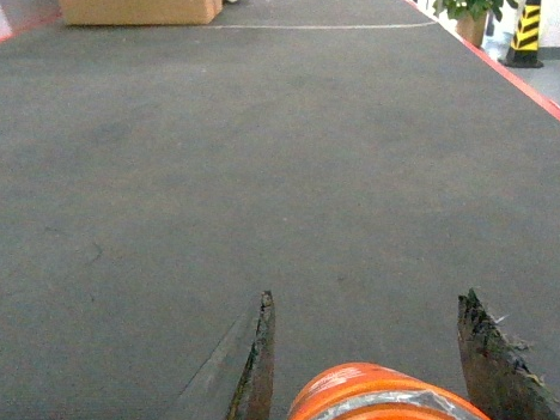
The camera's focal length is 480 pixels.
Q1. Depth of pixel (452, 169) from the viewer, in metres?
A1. 0.65 metres

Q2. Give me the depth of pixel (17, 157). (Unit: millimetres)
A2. 727 millimetres

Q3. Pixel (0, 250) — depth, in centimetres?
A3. 52 centimetres

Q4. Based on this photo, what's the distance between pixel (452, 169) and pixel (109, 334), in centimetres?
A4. 48 centimetres

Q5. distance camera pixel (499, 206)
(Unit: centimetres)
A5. 55 centimetres

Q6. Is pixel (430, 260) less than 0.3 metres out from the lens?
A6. no

